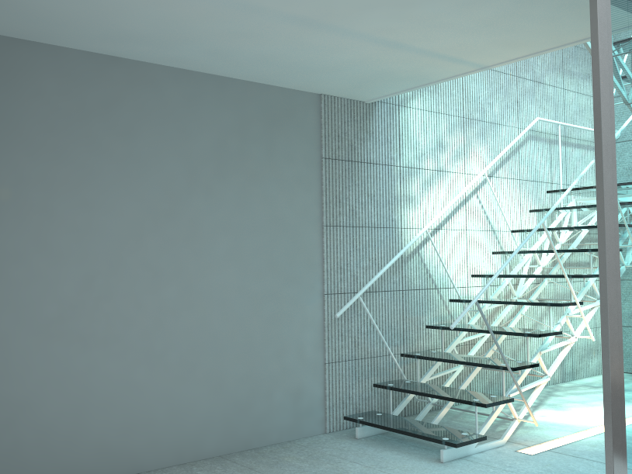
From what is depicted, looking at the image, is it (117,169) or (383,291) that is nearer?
(117,169)

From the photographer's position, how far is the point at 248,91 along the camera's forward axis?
149 inches

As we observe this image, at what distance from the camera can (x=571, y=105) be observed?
5.80m

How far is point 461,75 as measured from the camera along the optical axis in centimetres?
371

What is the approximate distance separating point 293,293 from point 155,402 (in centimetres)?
98

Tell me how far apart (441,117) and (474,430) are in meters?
2.10

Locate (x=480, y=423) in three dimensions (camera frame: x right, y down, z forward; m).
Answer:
(1.00, 1.14, 4.21)

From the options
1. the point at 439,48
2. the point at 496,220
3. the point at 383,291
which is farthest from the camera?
the point at 496,220

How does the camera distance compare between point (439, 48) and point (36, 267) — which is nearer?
point (36, 267)

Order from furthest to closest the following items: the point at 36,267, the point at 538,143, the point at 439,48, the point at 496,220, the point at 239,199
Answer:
the point at 538,143
the point at 496,220
the point at 239,199
the point at 439,48
the point at 36,267

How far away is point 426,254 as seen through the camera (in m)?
4.61

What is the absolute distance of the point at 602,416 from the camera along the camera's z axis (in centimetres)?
434

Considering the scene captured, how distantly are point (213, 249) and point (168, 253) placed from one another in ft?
0.86

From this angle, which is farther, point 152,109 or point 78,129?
point 152,109

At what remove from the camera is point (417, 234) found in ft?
14.5

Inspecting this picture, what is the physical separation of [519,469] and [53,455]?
213 centimetres

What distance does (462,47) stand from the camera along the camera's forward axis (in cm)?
325

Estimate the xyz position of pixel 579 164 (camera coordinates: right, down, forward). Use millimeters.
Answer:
(2249, -616, 5849)

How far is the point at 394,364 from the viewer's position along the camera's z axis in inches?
172

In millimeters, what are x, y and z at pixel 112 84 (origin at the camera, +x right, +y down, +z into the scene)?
(-977, -729, 3300)

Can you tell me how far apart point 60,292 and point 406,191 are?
2308 mm

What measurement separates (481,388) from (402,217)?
56.2 inches

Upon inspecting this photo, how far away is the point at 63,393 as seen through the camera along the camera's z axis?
310 centimetres
